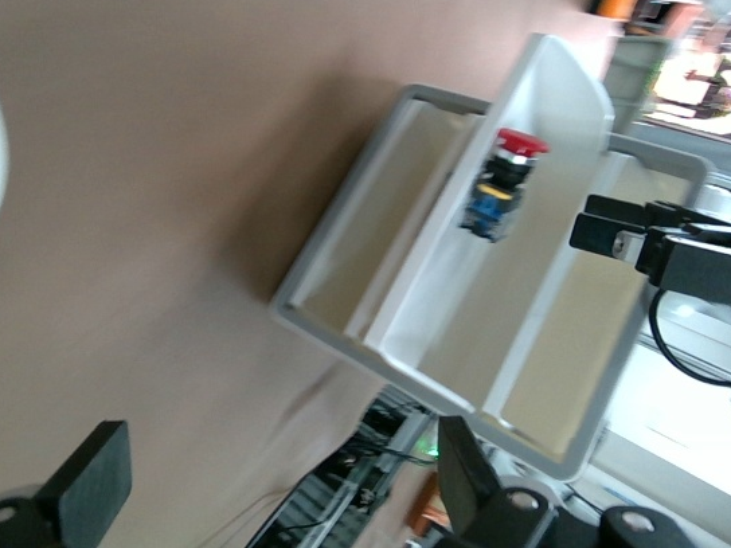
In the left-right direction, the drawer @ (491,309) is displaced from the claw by 6.1 in right.
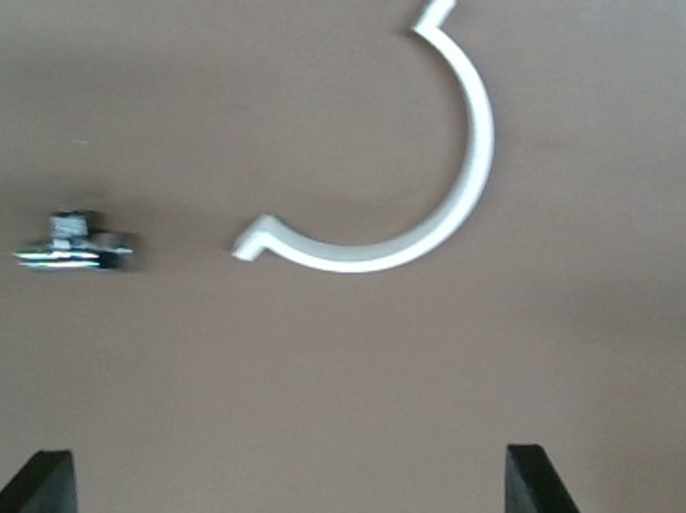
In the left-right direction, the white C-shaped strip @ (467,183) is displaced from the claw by 3.4 in right.
